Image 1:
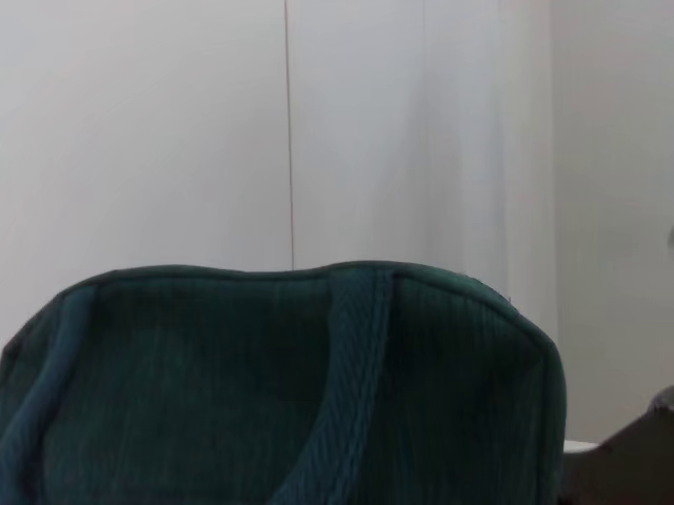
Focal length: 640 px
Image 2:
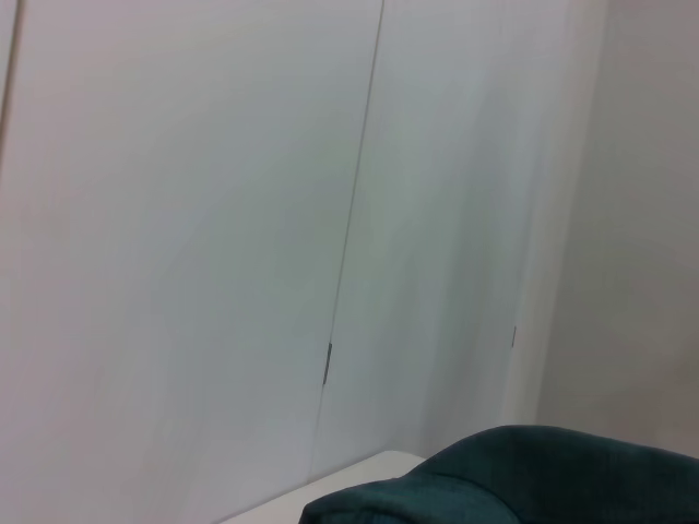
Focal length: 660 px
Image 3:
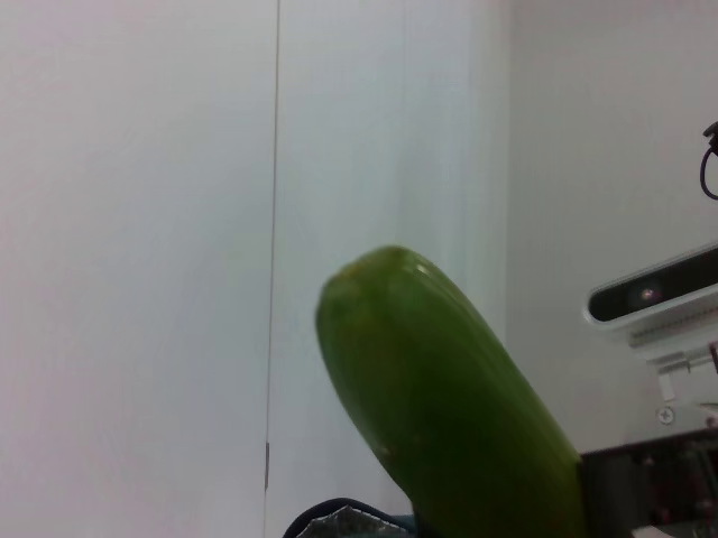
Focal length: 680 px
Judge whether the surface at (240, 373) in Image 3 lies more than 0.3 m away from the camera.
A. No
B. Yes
B. Yes
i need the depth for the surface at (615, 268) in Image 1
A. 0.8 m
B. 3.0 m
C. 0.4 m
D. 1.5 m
D. 1.5 m
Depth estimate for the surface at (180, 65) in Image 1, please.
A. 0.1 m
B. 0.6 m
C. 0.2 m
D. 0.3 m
B. 0.6 m
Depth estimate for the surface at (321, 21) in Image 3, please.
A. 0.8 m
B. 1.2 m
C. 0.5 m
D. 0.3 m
A. 0.8 m
